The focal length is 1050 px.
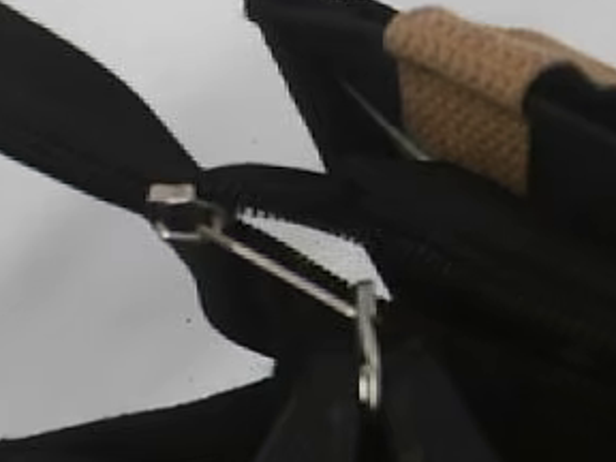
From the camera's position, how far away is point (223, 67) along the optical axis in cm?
40.3

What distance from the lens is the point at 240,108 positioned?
1.286 ft

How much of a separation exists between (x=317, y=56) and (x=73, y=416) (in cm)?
22.5

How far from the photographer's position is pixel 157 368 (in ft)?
1.18

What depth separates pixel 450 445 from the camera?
95 millimetres

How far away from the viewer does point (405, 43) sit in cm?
16.6

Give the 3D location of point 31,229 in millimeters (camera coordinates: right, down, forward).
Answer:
(-104, 0, 406)

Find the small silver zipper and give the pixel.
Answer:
(291, 281)

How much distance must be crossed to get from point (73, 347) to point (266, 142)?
99 millimetres

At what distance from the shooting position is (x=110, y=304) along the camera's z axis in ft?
1.24

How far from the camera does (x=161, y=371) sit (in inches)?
14.12

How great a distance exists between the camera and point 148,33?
425mm

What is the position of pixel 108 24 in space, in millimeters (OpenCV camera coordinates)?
(-81, -84, 435)
